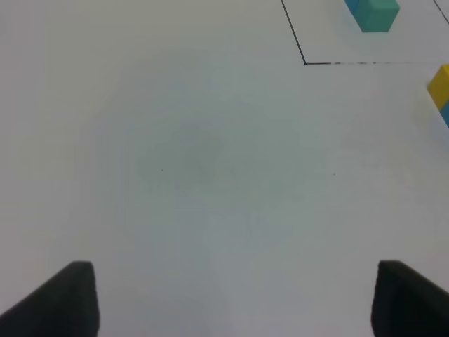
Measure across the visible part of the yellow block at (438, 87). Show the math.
Physical size ≈ 4.3 cm
Edge pixels: (438, 71), (438, 108)
Size in pixels = 108 − 71 = 37 px
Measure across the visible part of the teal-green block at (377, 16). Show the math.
Physical size ≈ 5.8 cm
Edge pixels: (353, 16), (396, 16)
Size in pixels = 396 − 353 = 43 px
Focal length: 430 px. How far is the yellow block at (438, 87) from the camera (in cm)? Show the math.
Distance from the camera = focal length × physical size / size in pixels = 430 × 4.3 / 37 = 50.0 cm
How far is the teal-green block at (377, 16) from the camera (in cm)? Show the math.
Distance from the camera = focal length × physical size / size in pixels = 430 × 5.8 / 43 = 58.0 cm
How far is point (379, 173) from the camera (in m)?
0.43
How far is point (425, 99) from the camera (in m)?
0.50
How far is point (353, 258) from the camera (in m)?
0.37
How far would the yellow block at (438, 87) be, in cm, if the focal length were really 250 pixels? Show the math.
Distance from the camera = focal length × physical size / size in pixels = 250 × 4.3 / 37 = 29.1 cm
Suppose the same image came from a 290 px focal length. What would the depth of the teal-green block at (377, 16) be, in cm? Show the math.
Distance from the camera = focal length × physical size / size in pixels = 290 × 5.8 / 43 = 39.1 cm
